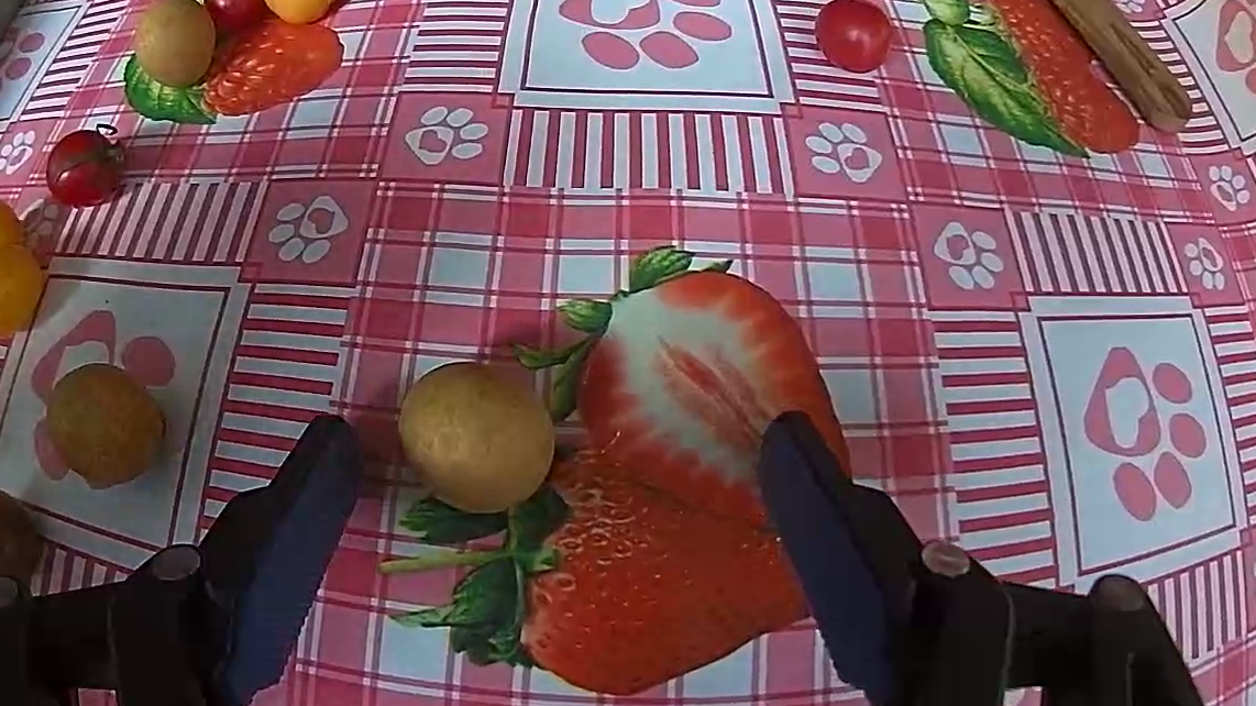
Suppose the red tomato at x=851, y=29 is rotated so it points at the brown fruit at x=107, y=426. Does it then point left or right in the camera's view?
left
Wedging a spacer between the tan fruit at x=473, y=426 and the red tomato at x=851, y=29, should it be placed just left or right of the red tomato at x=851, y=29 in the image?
left
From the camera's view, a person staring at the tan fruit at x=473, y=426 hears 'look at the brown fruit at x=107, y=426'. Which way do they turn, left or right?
left
